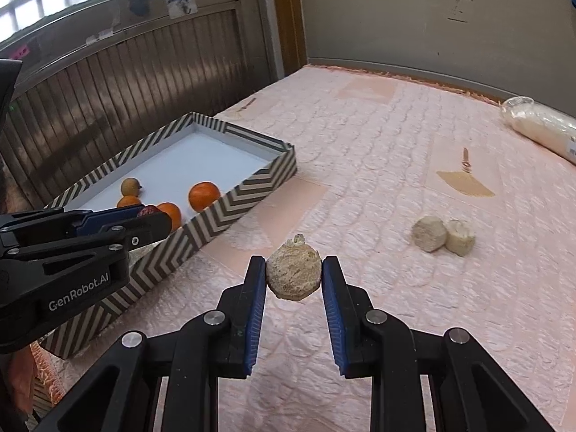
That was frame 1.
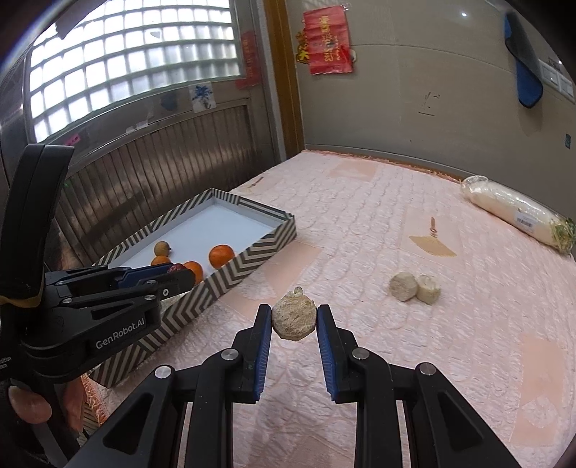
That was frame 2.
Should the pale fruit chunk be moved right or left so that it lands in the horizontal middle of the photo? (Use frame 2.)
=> Left.
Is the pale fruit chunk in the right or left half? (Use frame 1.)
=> Right.
